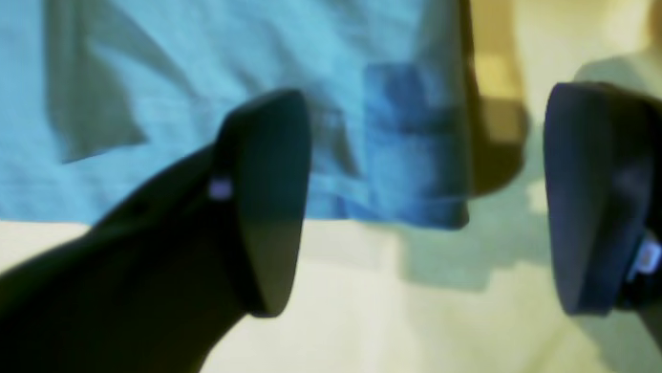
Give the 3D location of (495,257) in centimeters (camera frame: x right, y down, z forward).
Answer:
(5.4, 2.4, 16.6)

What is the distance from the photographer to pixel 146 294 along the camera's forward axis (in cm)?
7.9

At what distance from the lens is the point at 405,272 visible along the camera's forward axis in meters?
0.184

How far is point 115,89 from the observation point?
0.206 meters

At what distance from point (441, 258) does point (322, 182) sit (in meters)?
0.048

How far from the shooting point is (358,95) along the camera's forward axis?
16.0 centimetres

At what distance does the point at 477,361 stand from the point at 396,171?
0.076 metres

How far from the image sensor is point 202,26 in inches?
7.00

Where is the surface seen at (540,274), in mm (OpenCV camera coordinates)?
(68, 29, 162)

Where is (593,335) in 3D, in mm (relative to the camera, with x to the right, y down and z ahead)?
(85, 49, 160)

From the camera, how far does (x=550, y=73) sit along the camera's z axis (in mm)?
132

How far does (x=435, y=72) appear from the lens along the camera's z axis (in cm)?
14.4

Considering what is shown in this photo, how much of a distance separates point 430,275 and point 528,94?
74mm

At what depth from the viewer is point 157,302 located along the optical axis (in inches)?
3.19

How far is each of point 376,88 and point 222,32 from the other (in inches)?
2.21

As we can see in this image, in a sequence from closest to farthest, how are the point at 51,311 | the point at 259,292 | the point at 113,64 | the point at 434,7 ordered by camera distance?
the point at 51,311, the point at 259,292, the point at 434,7, the point at 113,64

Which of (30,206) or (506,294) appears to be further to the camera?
(30,206)

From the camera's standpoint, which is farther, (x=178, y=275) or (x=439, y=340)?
(x=439, y=340)

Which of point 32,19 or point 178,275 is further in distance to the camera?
point 32,19

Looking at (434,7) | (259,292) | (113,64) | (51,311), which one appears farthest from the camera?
(113,64)

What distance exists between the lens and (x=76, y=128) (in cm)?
22.4

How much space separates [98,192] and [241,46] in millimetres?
100

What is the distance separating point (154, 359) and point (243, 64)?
0.114m
